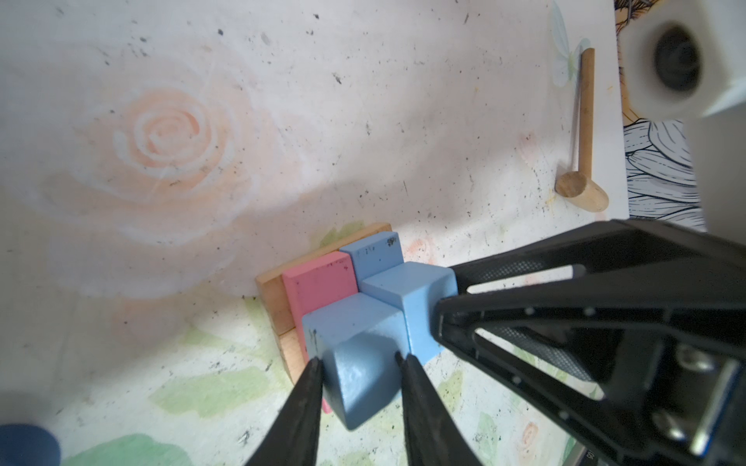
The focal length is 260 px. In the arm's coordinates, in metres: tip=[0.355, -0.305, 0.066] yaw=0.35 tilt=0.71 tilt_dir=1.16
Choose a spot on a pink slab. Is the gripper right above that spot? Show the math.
Pink slab: at (319, 282)
Where the gripper would land: (361, 375)
Error right in the image ≈ -0.006 m
Error up in the image ≈ 0.029 m
Image right, in the arm's axes = (cos(yaw), sin(yaw)) = (cos(0.35), sin(0.35)) = (0.939, 0.343)
Image up, in the arm's axes = (-sin(yaw), cos(yaw)) = (-0.343, 0.939)
Move = error right × image right + error up × image up = -0.006 × (0.939, 0.343) + 0.029 × (-0.343, 0.939) = (-0.016, 0.025) m
New position = tip + move = (0.355, -0.305) + (-0.016, 0.025) = (0.339, -0.280) m
Distance to move = √((-0.016)² + 0.025²) = 0.030 m
Lined up (within 0.02 m)? 0.030 ≥ 0.02, so no
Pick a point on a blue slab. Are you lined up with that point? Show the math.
Blue slab: at (356, 331)
Where the gripper would land: (361, 375)
Error right in the image ≈ -0.003 m
Error up in the image ≈ 0.017 m
Image right, in the arm's axes = (cos(yaw), sin(yaw)) = (cos(0.35), sin(0.35)) = (0.939, 0.343)
Image up, in the arm's axes = (-sin(yaw), cos(yaw)) = (-0.343, 0.939)
Move = error right × image right + error up × image up = -0.003 × (0.939, 0.343) + 0.017 × (-0.343, 0.939) = (-0.009, 0.015) m
New position = tip + move = (0.355, -0.305) + (-0.009, 0.015) = (0.346, -0.290) m
Distance to move = √((-0.009)² + 0.015²) = 0.017 m
Lined up (within 0.02 m)? 0.017 < 0.02, so yes
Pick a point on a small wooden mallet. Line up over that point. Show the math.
Small wooden mallet: at (576, 186)
Where the gripper would land: (361, 375)
Error right in the image ≈ 0.277 m
Error up in the image ≈ 0.091 m
Image right, in the arm's axes = (cos(yaw), sin(yaw)) = (cos(0.35), sin(0.35)) = (0.939, 0.343)
Image up, in the arm's axes = (-sin(yaw), cos(yaw)) = (-0.343, 0.939)
Move = error right × image right + error up × image up = 0.277 × (0.939, 0.343) + 0.091 × (-0.343, 0.939) = (0.229, 0.180) m
New position = tip + move = (0.355, -0.305) + (0.229, 0.180) = (0.584, -0.125) m
Distance to move = √(0.229² + 0.180²) = 0.291 m
Lined up to begin with (within 0.02 m)? 0.291 ≥ 0.02, so no
